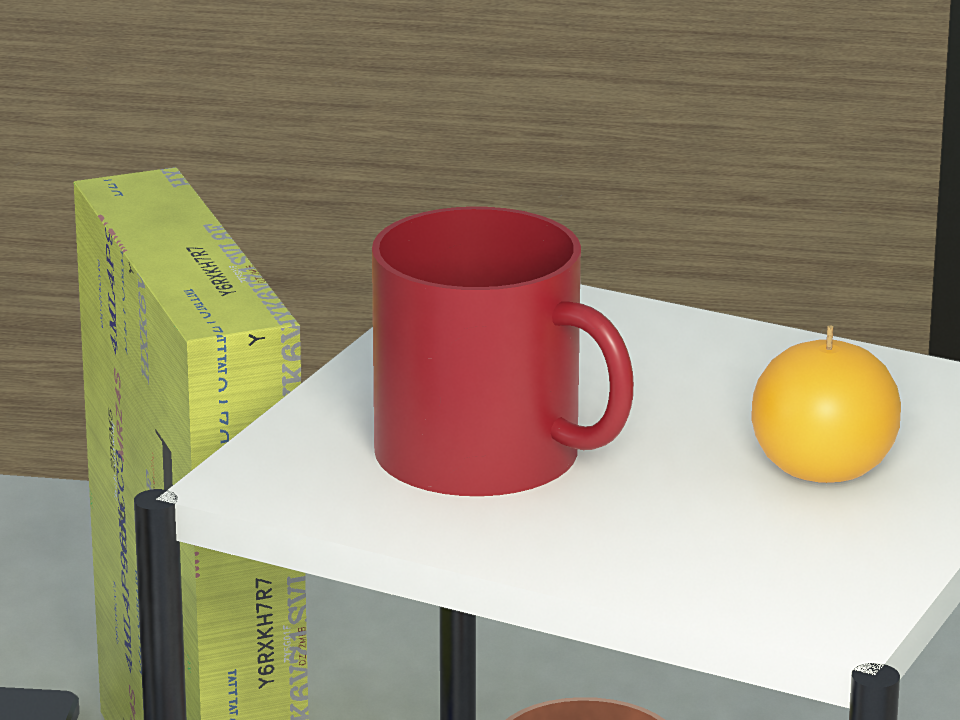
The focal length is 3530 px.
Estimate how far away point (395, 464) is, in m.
1.485
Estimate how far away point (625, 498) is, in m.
1.471
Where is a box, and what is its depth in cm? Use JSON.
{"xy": [164, 413], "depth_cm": 164.8}
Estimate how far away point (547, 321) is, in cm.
145.0
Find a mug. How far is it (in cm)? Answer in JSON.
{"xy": [485, 352], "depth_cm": 144.4}
